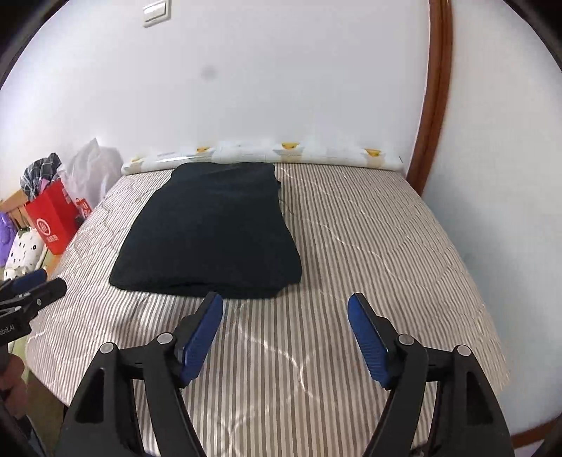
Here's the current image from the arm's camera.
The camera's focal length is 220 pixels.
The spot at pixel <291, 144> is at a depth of 21.7 in.
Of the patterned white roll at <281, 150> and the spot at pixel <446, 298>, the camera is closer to the spot at pixel <446, 298>.
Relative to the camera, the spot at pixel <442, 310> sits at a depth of 10.0 in.
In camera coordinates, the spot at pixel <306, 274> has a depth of 12.0 in.
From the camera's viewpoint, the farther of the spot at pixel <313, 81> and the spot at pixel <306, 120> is the spot at pixel <306, 120>.
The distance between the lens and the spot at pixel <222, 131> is 21.0 in.
